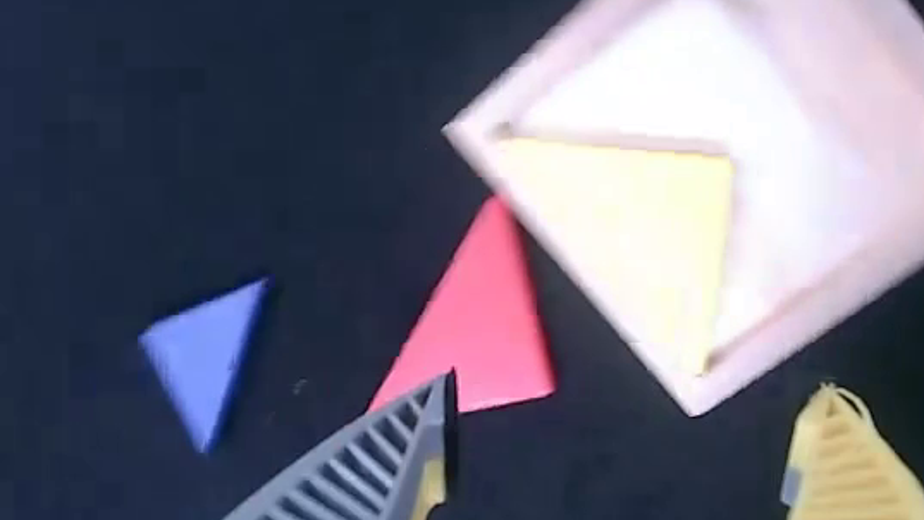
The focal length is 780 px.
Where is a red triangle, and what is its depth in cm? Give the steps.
Position in the image: (477, 331)
Edges: (429, 301), (553, 370)
Size in the image = sqrt((553 - 429)**2 + (370 - 301)**2) = 142 px
Physical size ~ 4.7 cm
Distance from the camera = focal length * physical size / size in the image = 780 * 4.7 / 142 = 25.8 cm
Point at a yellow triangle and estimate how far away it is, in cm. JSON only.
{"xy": [639, 228], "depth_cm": 23.9}
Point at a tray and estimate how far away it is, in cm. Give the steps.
Position in the image: (923, 107)
Edges: (563, 266), (911, 7)
Size in the image = sqrt((911 - 563)**2 + (266 - 7)**2) = 434 px
Physical size ~ 12.4 cm
Distance from the camera = focal length * physical size / size in the image = 780 * 12.4 / 434 = 22.3 cm
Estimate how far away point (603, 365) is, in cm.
25.8
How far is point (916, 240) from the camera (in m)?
0.236
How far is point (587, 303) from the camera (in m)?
0.254
